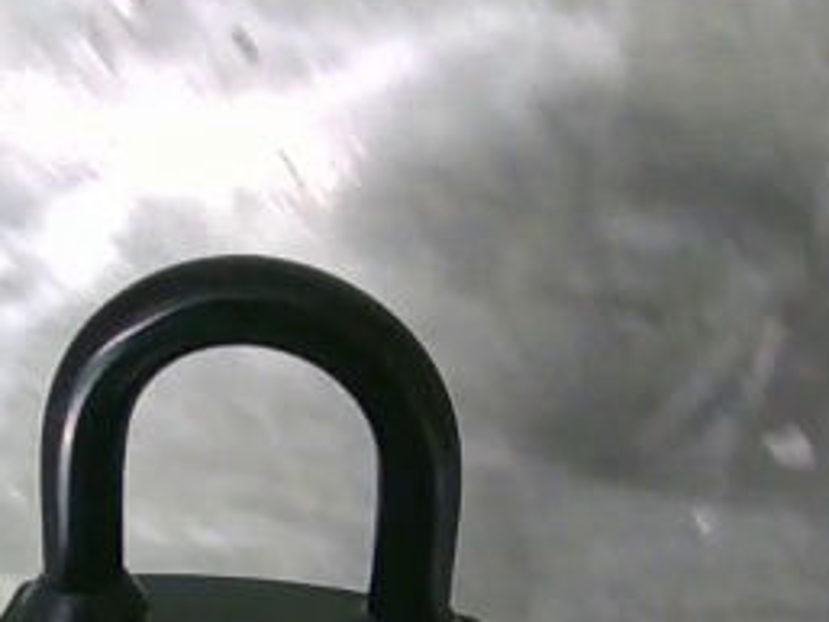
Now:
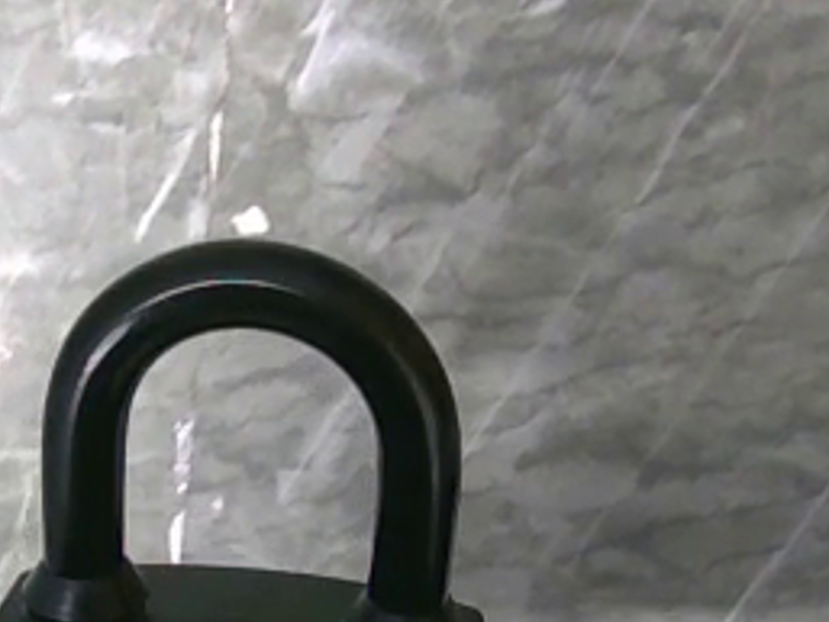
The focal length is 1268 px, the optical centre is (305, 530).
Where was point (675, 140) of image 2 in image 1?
out of view
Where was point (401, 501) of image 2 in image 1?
moved
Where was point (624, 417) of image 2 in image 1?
out of view
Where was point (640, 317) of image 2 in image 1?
out of view
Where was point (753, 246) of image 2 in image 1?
out of view
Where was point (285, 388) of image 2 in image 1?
out of view
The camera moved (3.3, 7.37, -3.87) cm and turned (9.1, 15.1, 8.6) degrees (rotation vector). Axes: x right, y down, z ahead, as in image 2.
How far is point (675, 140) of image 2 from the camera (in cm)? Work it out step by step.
Same point in image 1: out of view, so can't triangulate
Depth by eye ~ 24.8 cm
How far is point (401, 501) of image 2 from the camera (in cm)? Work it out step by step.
Same point in image 1: it moved, so can't triangulate
Depth by eye ~ 12.3 cm
